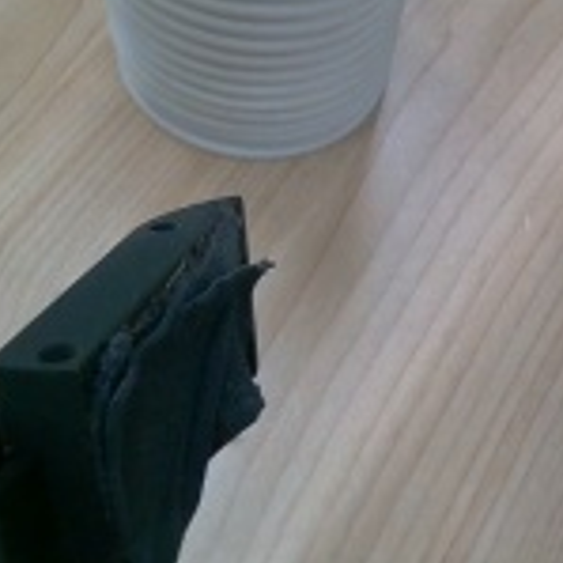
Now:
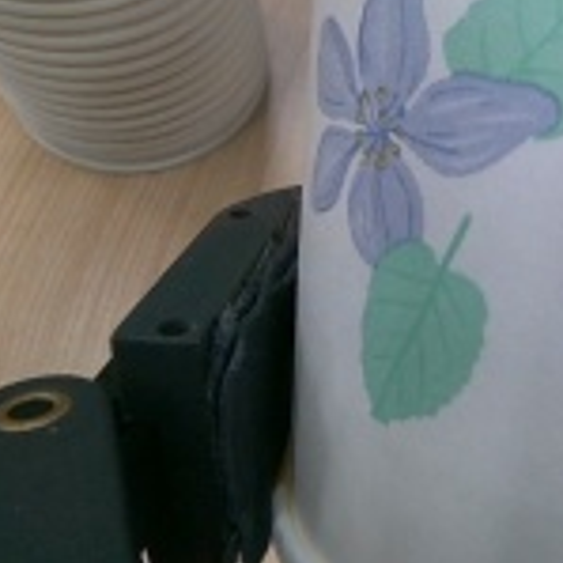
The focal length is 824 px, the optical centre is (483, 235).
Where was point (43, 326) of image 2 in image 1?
hidden
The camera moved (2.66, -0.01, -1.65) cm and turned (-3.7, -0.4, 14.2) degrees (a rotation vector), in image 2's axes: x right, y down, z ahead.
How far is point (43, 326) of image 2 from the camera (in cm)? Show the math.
In image 1: hidden, so can't triangulate
Estimated depth ≈ 20.3 cm
